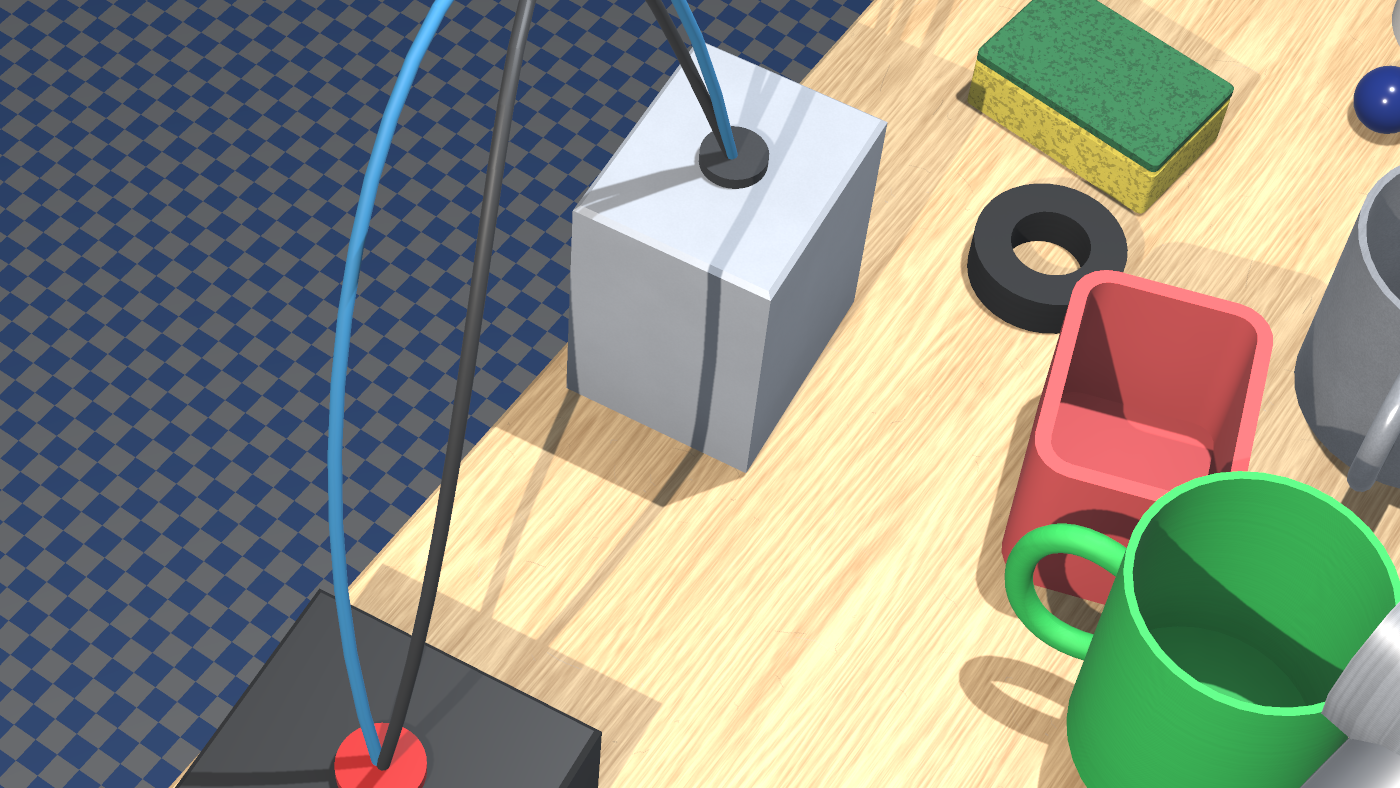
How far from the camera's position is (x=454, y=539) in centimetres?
95.0

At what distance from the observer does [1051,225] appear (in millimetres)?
1039

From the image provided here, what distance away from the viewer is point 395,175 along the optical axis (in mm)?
2098

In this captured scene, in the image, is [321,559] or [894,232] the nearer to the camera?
[894,232]

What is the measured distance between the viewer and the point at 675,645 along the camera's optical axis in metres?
0.930

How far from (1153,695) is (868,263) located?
263 millimetres

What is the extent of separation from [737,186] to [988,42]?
202 mm

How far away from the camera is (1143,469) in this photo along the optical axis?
983 millimetres

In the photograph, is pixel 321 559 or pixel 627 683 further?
pixel 321 559

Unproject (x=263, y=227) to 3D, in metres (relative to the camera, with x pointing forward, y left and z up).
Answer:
(2.059, 0.348, 0.133)

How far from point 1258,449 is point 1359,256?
0.312 ft

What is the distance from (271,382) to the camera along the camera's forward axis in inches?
77.71

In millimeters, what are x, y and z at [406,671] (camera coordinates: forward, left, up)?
(774, 88, -83)

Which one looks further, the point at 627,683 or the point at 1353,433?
the point at 1353,433

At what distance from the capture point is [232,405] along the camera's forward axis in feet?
6.429

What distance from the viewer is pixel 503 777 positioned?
0.840 meters

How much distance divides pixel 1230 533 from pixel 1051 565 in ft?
0.249
